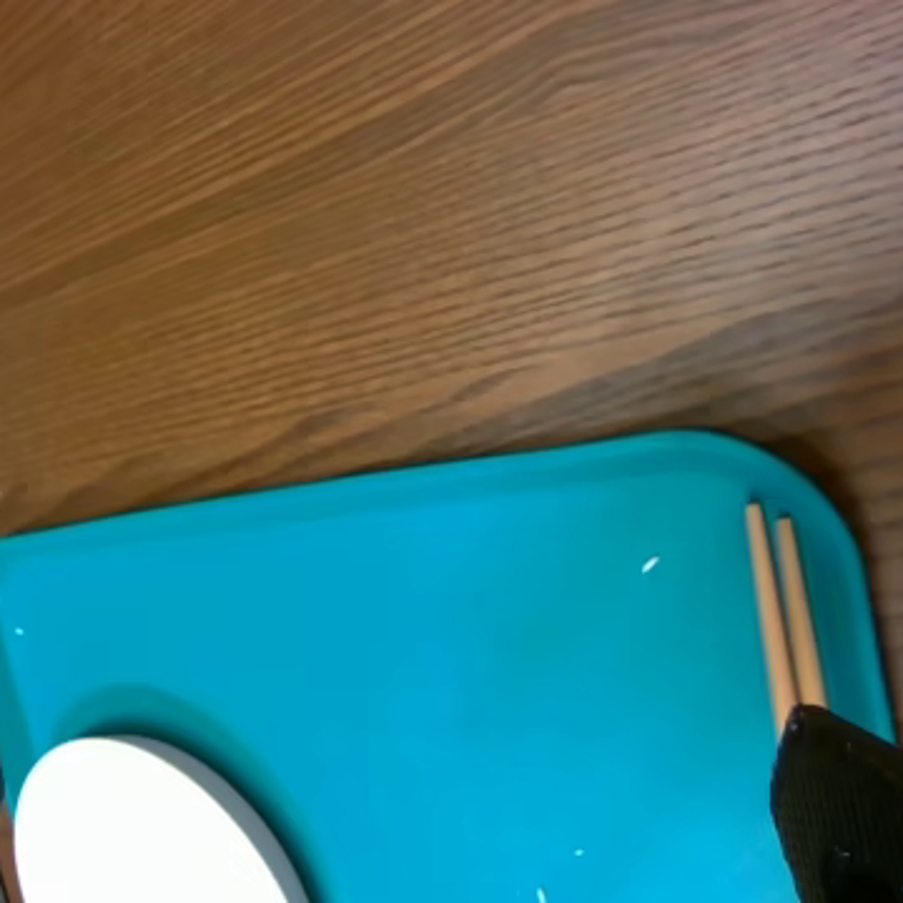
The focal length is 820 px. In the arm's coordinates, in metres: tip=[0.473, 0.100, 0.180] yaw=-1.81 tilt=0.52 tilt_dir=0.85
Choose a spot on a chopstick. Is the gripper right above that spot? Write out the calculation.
Chopstick: pixel (786, 643)
Going straight down, the gripper lands at: (646, 463)
Error right in the picture ~ 0.043 m
Error up in the picture ~ -0.050 m
Picture right, in the arm's axes = (cos(yaw), sin(yaw)) = (cos(-1.81), sin(-1.81)) = (-0.237, -0.972)
Picture up, in the arm's axes = (-sin(yaw), cos(yaw)) = (0.972, -0.237)
Move = error right * picture right + error up * picture up = 0.043 * (-0.237, -0.972) + (-0.050) * (0.972, -0.237) = (-0.059, -0.030) m
Goal = tip + move = (0.473, 0.100) + (-0.059, -0.030) = (0.414, 0.070) m
Length of the move = sqrt((-0.059)**2 + (-0.030)**2) = 0.066 m
Lined up (within 0.02 m)? 0.066 >= 0.02, so no
